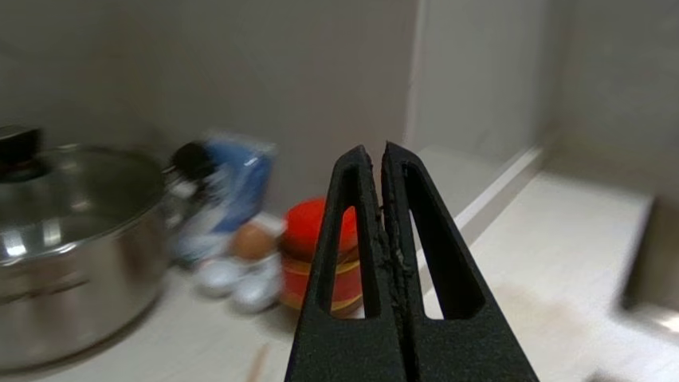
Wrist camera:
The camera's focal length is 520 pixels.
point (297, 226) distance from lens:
17.6 inches
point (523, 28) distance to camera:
23.8 inches
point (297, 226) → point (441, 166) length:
6.5 inches
